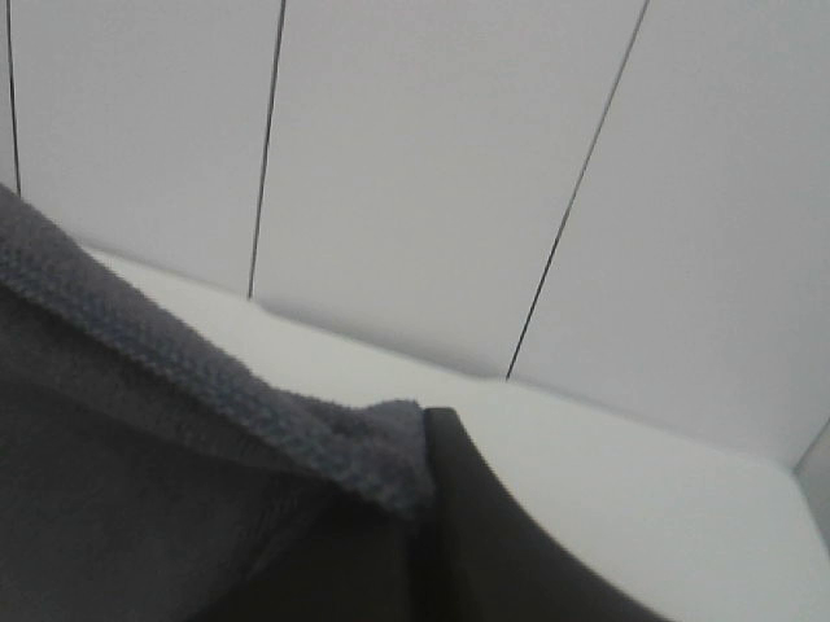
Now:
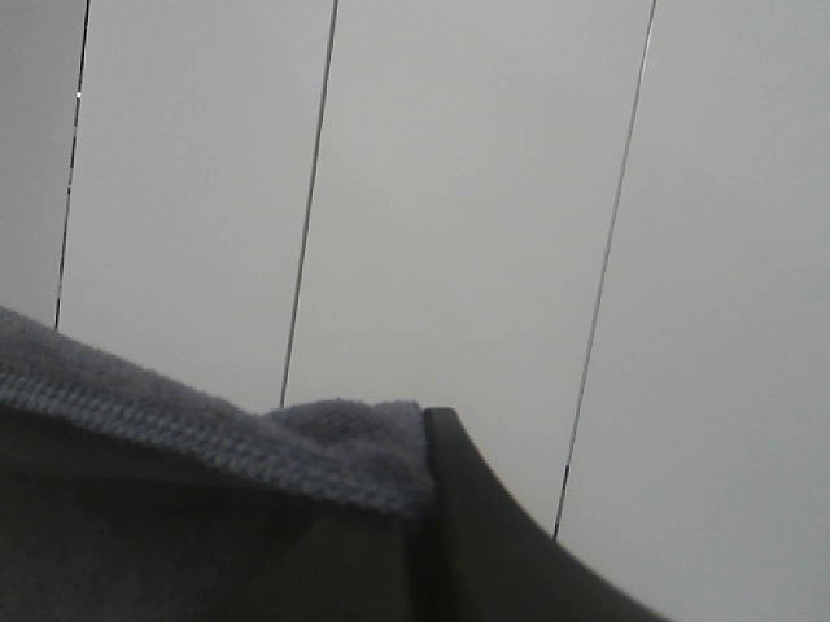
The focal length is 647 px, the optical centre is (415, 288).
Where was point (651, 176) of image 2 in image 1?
out of view
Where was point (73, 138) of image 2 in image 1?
out of view
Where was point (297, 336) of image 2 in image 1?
out of view
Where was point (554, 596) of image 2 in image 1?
on the gripper
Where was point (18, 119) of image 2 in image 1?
out of view
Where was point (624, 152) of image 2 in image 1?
out of view
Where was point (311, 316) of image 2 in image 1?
out of view
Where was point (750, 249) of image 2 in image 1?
out of view
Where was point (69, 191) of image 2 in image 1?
out of view
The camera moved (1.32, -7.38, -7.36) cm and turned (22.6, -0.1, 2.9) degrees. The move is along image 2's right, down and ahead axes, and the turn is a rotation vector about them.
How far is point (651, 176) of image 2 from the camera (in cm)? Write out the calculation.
Same point in image 1: out of view, so can't triangulate
Depth ≈ 62.6 cm
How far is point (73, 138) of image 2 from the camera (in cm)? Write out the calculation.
Same point in image 1: out of view, so can't triangulate
Depth ≈ 68.9 cm
